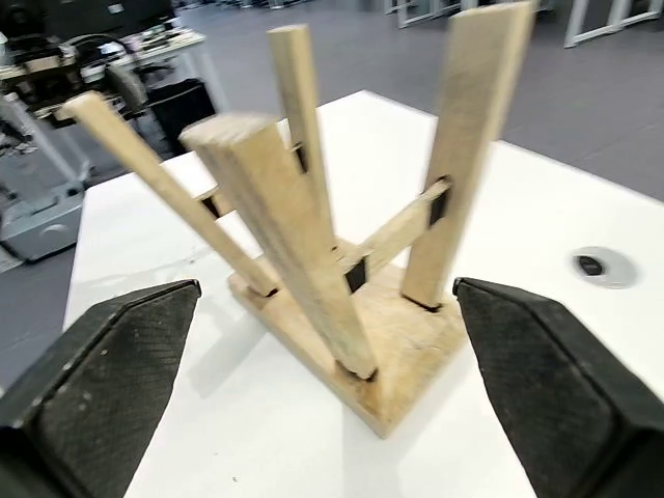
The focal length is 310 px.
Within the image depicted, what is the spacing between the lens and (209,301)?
1.265ft

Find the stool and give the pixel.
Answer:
(342,312)

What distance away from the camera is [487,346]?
8.3 centimetres

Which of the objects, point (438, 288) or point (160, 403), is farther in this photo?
point (438, 288)

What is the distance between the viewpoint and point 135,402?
6.8cm

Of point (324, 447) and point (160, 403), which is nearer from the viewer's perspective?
point (160, 403)

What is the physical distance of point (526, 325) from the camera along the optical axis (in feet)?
0.221

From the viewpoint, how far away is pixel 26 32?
0.247m

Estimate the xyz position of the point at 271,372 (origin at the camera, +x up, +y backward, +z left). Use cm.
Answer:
(-10.2, -30.4, 5.6)

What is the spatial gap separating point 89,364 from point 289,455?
233mm

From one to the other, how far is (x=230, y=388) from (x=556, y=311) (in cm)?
29.5

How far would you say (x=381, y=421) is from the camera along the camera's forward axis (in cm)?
22.9

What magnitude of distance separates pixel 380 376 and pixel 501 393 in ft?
0.607

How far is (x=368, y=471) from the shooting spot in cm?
22.8

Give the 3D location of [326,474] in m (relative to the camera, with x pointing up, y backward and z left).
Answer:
(-0.153, -0.234, 0.003)

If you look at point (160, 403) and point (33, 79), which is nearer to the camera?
point (160, 403)

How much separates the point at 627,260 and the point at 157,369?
0.424m

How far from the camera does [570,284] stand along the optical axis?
313 mm
